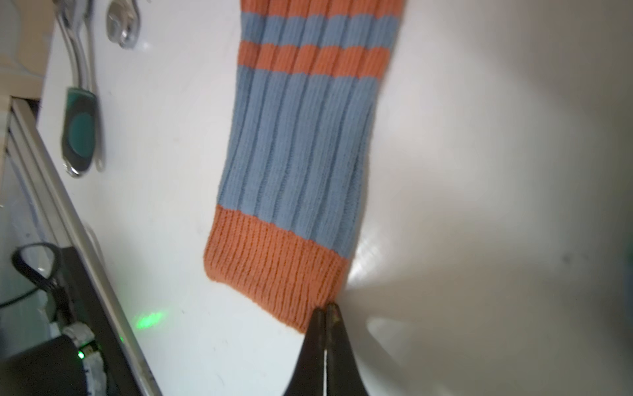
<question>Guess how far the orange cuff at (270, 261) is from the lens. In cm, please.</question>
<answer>approximately 9.8 cm</answer>
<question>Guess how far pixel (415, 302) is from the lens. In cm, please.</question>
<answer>approximately 7.9 cm</answer>
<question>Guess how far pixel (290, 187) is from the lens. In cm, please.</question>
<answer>approximately 9.1 cm</answer>
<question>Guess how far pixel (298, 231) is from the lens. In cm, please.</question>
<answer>approximately 9.1 cm</answer>
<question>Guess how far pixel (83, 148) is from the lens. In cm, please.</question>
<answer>approximately 16.6 cm</answer>
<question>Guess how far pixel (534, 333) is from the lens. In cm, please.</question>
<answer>approximately 6.5 cm</answer>
